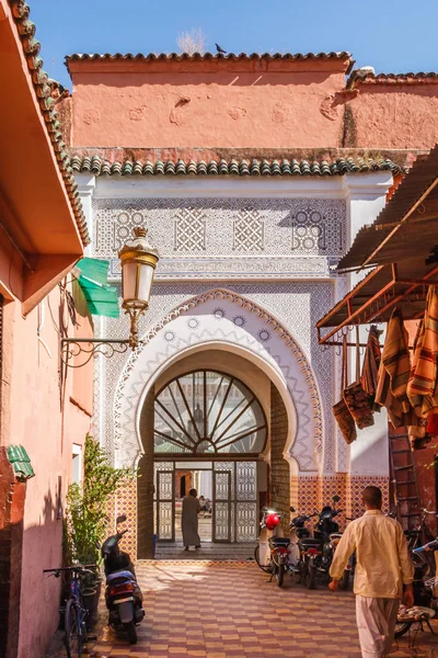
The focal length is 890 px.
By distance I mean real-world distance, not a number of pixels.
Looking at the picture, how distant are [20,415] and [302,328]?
6.77 meters

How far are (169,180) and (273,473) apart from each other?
5183 mm

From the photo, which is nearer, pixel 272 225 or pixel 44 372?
pixel 44 372

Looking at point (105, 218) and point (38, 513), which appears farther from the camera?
point (105, 218)

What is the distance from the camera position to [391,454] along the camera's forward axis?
11859mm

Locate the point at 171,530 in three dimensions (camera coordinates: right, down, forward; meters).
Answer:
(-0.91, 3.86, 17.03)

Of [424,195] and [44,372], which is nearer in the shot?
[424,195]

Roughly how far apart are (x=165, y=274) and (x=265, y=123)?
2809 millimetres

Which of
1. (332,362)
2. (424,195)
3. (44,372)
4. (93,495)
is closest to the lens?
(424,195)

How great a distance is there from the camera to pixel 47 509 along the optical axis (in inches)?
278

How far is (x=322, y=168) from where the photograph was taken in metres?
12.0

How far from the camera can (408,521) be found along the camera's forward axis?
38.0ft

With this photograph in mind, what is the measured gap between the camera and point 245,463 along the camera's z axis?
1616 cm

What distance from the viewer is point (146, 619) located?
875 centimetres

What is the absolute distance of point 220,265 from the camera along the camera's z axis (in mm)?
11898

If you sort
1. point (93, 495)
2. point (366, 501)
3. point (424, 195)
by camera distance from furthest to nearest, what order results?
point (93, 495) → point (366, 501) → point (424, 195)

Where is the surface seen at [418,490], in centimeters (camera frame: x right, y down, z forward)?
(263, 213, 1167)

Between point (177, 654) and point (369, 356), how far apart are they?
2.89m

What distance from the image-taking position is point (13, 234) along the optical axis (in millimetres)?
5633

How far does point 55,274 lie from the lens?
6.10 metres

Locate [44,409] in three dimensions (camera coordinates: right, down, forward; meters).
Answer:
(-1.34, 0.62, 6.78)

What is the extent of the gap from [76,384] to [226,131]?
5.17m

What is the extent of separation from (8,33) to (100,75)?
1011 centimetres
